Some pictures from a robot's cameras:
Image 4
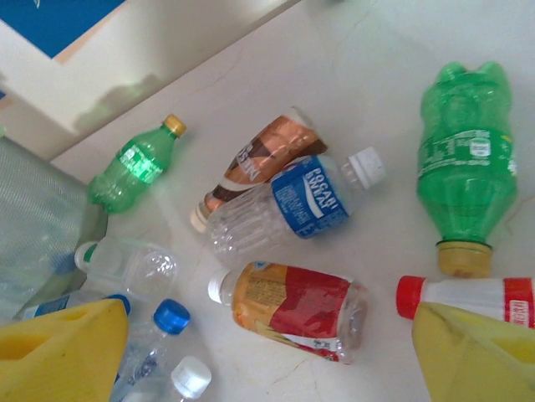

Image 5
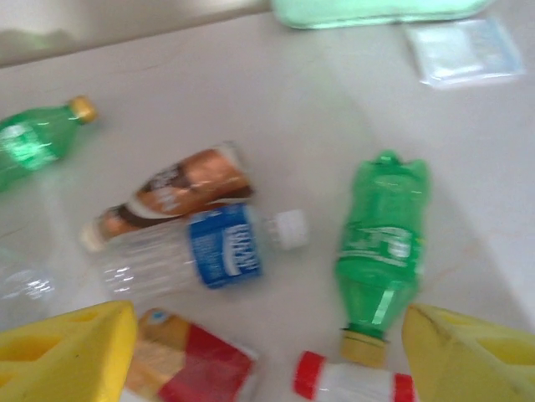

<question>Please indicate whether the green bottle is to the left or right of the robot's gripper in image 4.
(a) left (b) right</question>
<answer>(b) right</answer>
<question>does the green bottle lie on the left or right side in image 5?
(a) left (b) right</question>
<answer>(b) right</answer>
